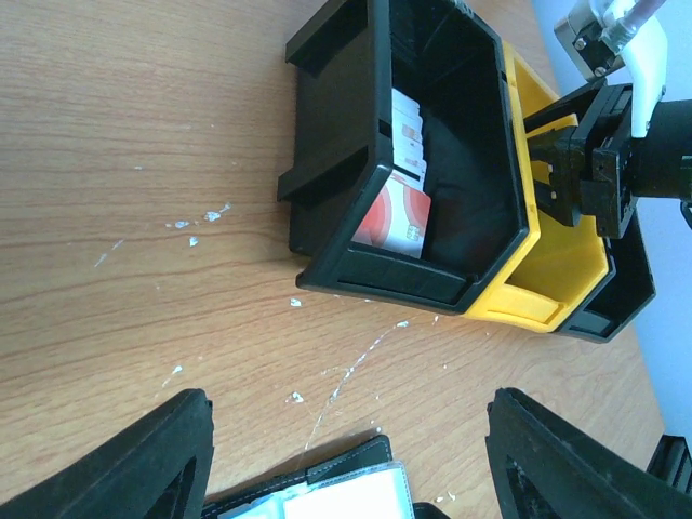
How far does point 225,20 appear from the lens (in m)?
0.231

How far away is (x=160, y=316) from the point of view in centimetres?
17.3

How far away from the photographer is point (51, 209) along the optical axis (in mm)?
156

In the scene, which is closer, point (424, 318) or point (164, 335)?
point (164, 335)

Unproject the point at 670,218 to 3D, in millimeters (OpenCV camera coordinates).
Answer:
(439, -56, 559)

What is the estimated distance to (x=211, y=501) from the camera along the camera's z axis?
0.168 metres

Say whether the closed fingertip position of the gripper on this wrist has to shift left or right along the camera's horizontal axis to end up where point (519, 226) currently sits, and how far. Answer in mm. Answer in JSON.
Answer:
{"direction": "right", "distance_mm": 95}

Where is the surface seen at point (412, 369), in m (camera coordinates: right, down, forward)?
(0.044, 0.068, 0.264)

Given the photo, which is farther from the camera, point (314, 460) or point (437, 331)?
point (437, 331)

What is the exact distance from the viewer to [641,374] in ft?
1.801

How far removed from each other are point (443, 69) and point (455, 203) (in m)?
0.094

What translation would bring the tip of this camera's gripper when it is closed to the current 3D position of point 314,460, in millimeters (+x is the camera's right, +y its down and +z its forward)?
(-15, 61, 108)

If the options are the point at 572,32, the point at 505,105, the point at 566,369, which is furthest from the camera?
the point at 566,369

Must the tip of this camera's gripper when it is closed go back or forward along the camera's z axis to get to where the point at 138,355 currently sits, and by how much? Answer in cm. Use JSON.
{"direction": "forward", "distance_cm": 6.9}

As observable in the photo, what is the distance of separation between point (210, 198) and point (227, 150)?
2.9cm

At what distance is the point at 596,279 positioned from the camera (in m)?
0.315

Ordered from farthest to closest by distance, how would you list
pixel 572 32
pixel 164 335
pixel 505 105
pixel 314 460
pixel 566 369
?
pixel 566 369 → pixel 505 105 → pixel 572 32 → pixel 314 460 → pixel 164 335

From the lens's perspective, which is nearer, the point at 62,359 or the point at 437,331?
the point at 62,359

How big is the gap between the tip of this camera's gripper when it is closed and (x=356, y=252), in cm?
9.6

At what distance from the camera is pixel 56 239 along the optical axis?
155mm

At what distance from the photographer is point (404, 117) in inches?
11.22

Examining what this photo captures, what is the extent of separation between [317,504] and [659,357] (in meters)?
0.616

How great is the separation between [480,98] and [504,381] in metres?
0.210

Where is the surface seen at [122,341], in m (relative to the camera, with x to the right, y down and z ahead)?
(-0.084, 0.031, 0.161)

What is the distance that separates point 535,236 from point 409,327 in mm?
93

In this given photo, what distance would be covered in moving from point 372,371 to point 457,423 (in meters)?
0.084

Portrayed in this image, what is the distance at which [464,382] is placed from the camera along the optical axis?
0.295m
